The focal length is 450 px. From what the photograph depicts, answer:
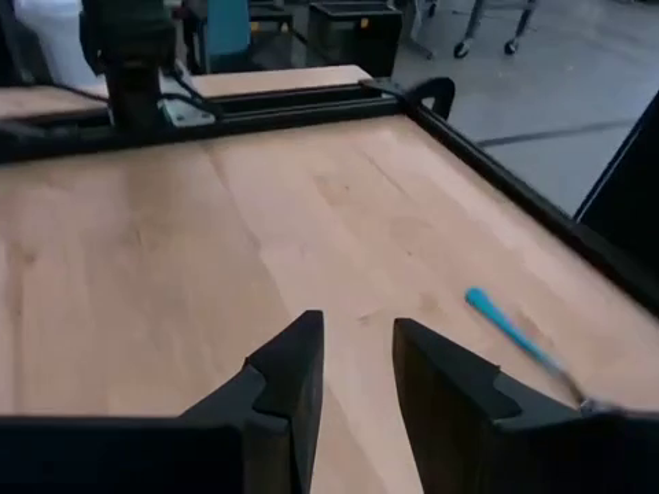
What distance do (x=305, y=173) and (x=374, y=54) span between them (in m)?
2.118

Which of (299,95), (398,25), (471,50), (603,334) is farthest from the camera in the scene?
(471,50)

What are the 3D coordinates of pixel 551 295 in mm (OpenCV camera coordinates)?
(199, 44, 402)

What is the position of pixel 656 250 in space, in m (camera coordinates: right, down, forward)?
(0.955, 0.010, 1.303)

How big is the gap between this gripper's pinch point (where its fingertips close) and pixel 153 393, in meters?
0.232

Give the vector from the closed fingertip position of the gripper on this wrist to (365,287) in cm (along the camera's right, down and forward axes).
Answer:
(2.3, 1.6, 27.5)

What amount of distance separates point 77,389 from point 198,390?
0.256 feet

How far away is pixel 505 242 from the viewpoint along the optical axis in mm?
453

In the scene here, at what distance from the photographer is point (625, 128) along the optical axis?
279.7 cm

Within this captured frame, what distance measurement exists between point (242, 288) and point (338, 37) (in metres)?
2.170

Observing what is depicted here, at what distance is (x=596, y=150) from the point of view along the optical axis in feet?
8.302

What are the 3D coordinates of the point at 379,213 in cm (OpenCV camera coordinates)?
(5.2, -3.5, 46.6)

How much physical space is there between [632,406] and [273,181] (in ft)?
1.229

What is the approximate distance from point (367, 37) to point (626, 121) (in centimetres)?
184.6

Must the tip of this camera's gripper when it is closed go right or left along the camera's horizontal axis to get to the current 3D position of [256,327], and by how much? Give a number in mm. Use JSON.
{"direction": "left", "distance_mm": 65}

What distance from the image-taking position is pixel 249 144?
0.538 metres

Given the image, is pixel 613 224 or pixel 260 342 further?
pixel 613 224

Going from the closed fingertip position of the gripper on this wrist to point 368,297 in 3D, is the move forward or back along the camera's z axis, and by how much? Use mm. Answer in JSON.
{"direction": "forward", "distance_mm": 267}

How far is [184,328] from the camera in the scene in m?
0.331

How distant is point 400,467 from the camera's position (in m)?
0.273

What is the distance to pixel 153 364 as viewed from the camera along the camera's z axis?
12.02 inches

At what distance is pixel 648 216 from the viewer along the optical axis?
1.314 m

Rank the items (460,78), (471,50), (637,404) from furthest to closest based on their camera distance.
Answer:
(471,50), (460,78), (637,404)

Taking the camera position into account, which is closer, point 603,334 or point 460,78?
point 603,334

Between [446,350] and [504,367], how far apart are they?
0.949 feet

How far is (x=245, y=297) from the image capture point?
1.182ft

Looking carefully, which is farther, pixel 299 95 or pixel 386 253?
pixel 299 95
